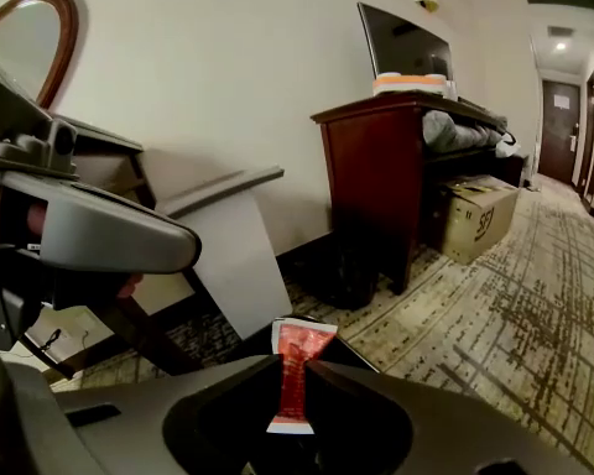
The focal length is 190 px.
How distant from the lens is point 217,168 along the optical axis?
0.647 metres

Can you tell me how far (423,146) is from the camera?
44.4 centimetres

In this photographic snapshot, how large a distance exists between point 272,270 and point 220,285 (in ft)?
0.572

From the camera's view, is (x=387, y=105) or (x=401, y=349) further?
(x=401, y=349)

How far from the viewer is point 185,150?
0.574 m

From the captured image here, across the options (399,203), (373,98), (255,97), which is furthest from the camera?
(255,97)

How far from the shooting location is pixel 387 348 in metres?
0.501

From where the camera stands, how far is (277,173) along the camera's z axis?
18.03 inches

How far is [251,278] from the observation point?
567mm

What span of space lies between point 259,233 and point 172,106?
532mm

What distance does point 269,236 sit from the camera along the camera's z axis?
843mm

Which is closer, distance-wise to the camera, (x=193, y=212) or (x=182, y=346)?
(x=193, y=212)

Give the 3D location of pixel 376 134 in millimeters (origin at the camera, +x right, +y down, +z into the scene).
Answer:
(241, -321, 521)

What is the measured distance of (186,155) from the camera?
0.581 m

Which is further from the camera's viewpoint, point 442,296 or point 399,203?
point 442,296

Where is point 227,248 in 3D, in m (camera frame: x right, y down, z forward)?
(-0.190, 0.026, 0.489)

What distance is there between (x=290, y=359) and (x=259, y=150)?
735mm

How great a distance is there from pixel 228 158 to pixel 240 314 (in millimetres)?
564

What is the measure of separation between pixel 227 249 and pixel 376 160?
533 millimetres

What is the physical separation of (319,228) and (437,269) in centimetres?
61.0

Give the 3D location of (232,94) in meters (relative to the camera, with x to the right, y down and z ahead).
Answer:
(-0.226, -0.515, 0.575)

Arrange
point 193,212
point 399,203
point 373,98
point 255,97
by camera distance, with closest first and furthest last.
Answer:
point 193,212
point 373,98
point 399,203
point 255,97

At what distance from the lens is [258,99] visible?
0.619m
